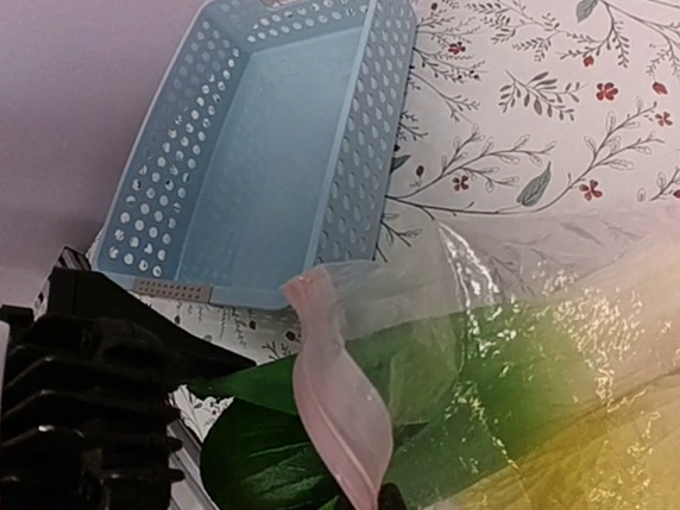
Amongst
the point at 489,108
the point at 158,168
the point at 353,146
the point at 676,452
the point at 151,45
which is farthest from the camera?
the point at 151,45

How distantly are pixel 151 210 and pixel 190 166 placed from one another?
60mm

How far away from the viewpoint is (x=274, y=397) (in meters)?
0.14

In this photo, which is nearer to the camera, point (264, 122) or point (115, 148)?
point (264, 122)

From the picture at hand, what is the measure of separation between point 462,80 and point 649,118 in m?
0.14

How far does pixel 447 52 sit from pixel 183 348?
310 mm

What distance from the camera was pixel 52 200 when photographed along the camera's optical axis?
0.50 meters

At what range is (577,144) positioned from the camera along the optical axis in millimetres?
279

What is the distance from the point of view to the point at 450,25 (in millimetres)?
366

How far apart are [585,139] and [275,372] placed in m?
0.25

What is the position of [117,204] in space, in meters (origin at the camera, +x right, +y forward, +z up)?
(-0.180, 0.357, 0.041)

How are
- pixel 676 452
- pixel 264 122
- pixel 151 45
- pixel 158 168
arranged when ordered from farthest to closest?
pixel 151 45
pixel 264 122
pixel 158 168
pixel 676 452

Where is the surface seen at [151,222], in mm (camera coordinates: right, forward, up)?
(-161, 385, 27)

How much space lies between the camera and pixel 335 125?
382 millimetres

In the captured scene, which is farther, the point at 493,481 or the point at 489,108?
the point at 489,108

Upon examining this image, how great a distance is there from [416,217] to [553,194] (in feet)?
0.30

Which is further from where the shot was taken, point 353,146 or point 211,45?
point 211,45

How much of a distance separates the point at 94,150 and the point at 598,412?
55.3cm

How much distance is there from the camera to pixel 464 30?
0.36 metres

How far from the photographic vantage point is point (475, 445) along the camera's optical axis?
0.673ft

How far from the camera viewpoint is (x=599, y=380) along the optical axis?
0.21 metres

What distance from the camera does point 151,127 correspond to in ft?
1.25

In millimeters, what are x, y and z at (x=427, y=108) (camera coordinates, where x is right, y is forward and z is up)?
(66, 345, 111)
